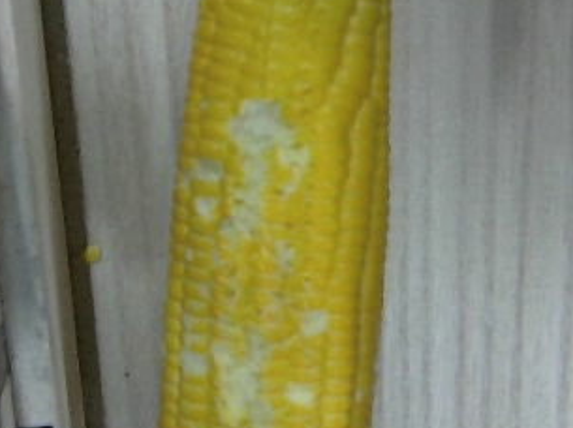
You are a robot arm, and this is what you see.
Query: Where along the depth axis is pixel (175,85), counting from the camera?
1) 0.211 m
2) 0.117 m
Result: 1
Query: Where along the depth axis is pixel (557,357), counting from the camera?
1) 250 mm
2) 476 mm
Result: 1
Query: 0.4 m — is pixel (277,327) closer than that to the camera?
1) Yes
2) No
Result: 1
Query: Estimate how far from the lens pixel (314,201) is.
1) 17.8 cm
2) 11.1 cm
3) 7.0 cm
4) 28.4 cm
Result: 1
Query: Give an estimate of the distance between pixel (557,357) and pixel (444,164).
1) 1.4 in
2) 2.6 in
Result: 2
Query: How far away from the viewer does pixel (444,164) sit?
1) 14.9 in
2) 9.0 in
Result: 2
